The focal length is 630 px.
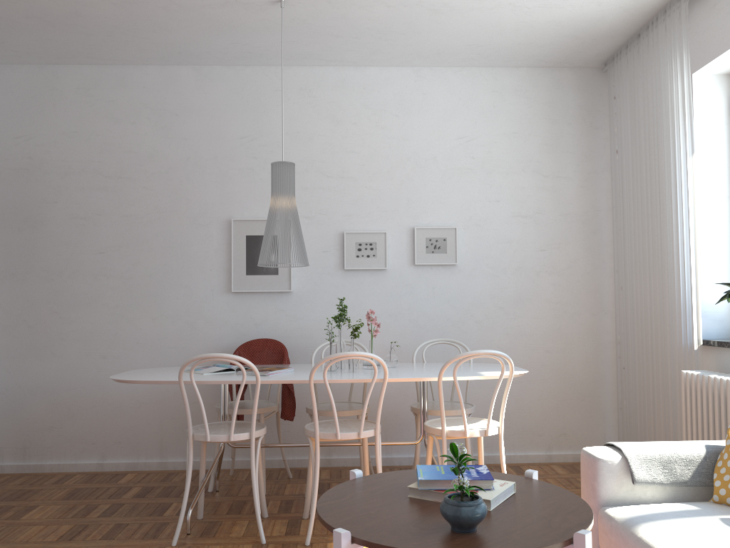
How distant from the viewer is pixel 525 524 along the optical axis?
1301mm

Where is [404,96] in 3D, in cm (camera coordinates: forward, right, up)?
(466, 29, 139)

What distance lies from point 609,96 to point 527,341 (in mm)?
1842

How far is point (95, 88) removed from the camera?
4.57 meters

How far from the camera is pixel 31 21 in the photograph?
3.89 meters

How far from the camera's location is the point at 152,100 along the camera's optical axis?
4587 mm

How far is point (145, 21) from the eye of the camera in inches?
153

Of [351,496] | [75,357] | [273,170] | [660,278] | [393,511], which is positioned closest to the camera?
[393,511]

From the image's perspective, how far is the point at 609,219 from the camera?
469 centimetres

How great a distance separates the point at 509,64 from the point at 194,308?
9.53ft

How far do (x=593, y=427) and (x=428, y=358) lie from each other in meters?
1.31

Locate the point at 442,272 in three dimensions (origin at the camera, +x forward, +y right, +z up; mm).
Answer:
(4621, 565, 94)

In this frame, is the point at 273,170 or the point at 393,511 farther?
the point at 273,170

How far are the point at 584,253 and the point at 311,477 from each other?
8.64 feet

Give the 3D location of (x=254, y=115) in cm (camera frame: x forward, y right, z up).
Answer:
(461, -80, 124)

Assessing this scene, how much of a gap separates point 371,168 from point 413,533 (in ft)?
11.9

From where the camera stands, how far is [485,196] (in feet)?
15.3

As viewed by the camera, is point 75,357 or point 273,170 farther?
point 75,357

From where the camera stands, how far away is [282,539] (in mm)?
3098

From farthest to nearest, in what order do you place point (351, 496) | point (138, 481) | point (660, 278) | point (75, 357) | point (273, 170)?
point (75, 357) > point (138, 481) > point (660, 278) > point (273, 170) > point (351, 496)

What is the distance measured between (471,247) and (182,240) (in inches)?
82.7

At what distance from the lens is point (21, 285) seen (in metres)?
4.49

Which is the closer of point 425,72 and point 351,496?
point 351,496
